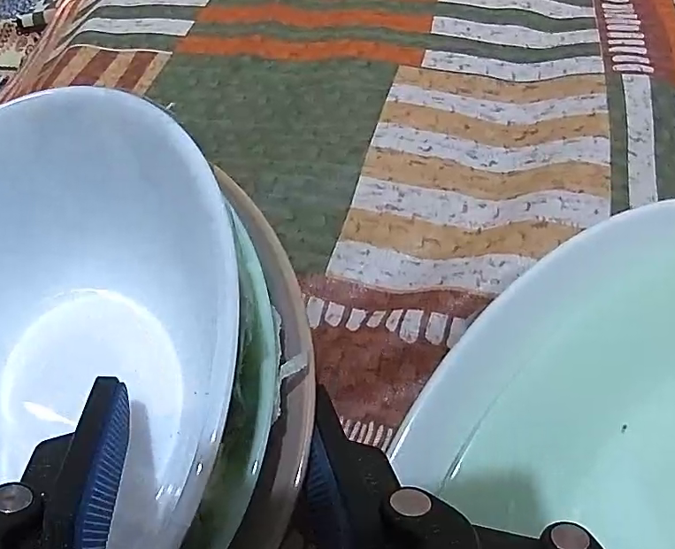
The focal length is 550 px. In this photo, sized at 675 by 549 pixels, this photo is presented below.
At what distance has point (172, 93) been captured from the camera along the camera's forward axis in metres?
0.221

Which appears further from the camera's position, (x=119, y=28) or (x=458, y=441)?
(x=119, y=28)

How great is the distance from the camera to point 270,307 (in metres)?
0.106

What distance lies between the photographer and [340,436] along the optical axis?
0.323 ft

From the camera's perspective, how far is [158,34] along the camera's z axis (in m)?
0.244

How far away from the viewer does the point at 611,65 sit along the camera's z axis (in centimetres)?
18.4

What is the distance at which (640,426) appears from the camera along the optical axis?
117 millimetres

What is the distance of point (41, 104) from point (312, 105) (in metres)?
0.106

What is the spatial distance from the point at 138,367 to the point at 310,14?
0.593ft

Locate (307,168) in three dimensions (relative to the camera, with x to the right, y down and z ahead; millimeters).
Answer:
(-10, -36, 185)

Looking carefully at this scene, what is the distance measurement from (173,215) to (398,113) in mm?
105

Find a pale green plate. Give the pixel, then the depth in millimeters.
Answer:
(663, 431), 116 millimeters

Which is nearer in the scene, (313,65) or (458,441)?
(458,441)

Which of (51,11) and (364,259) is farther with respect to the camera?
(51,11)

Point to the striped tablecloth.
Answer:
(486, 77)

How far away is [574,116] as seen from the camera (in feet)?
0.573

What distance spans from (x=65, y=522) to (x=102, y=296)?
0.087m

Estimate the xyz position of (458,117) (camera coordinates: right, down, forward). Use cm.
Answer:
(4.5, -5.5, 18.8)

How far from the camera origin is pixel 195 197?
0.343 feet
